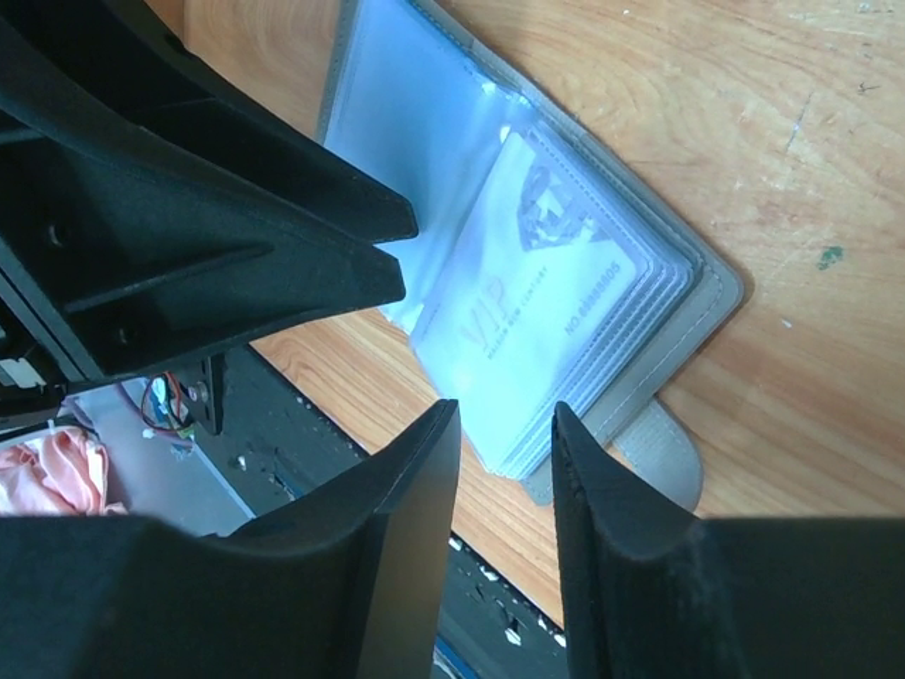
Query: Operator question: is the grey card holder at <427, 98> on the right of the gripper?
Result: no
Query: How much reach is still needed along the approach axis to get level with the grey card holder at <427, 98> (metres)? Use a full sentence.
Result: The forward offset of the grey card holder at <427, 98> from the gripper's fingertips along the gripper's pointing direction is 0.088 metres.
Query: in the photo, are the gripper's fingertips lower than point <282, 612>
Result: No.
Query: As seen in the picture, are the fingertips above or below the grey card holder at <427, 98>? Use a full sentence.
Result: In the picture, the fingertips are below the grey card holder at <427, 98>.
